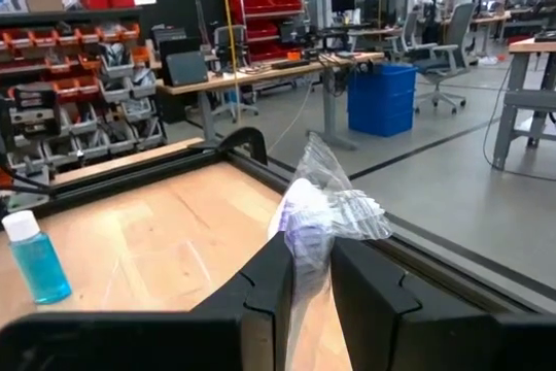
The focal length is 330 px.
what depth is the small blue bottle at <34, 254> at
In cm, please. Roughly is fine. 30 centimeters.
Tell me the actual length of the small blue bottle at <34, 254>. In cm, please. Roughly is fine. 9 centimeters end to end.
